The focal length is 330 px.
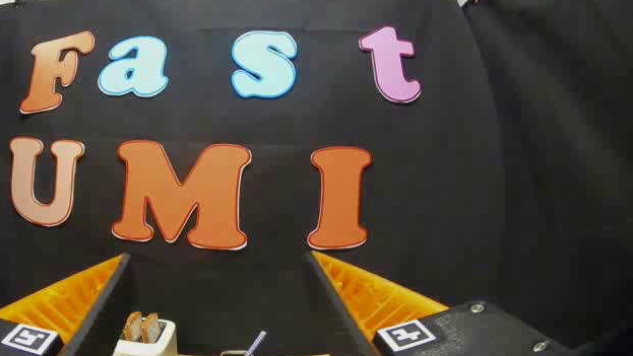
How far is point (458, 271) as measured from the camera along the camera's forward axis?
834 millimetres

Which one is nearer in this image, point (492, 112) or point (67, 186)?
point (67, 186)

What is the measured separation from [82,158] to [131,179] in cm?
16.1

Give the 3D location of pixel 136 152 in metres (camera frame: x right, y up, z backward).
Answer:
(-0.429, 0.061, -0.717)

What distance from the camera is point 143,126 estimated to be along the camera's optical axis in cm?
73.5

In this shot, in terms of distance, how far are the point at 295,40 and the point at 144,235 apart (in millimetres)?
705

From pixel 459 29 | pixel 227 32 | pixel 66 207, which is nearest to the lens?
pixel 66 207

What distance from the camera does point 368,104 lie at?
2.778 feet

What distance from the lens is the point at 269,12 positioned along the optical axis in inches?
33.56

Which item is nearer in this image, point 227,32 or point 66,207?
point 66,207

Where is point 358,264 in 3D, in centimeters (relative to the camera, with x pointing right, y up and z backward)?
(11.0, -23.9, -78.5)

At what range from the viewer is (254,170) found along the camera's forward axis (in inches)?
30.03

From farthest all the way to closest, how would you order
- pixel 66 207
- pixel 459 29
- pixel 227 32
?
pixel 459 29 > pixel 227 32 > pixel 66 207

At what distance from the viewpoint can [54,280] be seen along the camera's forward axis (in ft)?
2.136

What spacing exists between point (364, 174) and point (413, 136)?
0.184m

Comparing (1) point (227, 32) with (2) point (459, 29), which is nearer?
(1) point (227, 32)

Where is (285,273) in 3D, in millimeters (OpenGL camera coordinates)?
(-60, -255, -748)

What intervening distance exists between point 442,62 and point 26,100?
128.9 centimetres

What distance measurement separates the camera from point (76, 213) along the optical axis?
67.7 cm

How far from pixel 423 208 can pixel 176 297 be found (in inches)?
25.36

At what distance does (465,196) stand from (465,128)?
21.6cm

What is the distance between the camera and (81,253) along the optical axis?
669mm

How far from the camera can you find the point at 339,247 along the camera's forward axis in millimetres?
779
